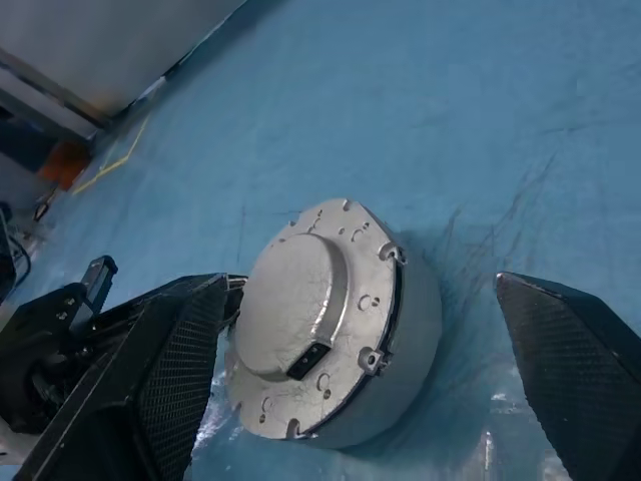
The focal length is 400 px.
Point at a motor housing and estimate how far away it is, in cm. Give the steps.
Position in the image: (401, 341)
Edges: (302, 439), (373, 213)
Size in pixels = sqrt((373 - 302)^2 + (439 - 213)^2) = 237 px
True size: about 8.8 cm
Depth = focal length * true size / size in pixels = 400 * 8.8 / 237 = 14.9 cm
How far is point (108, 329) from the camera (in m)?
0.18
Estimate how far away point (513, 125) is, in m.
0.19
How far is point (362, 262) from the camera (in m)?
0.15
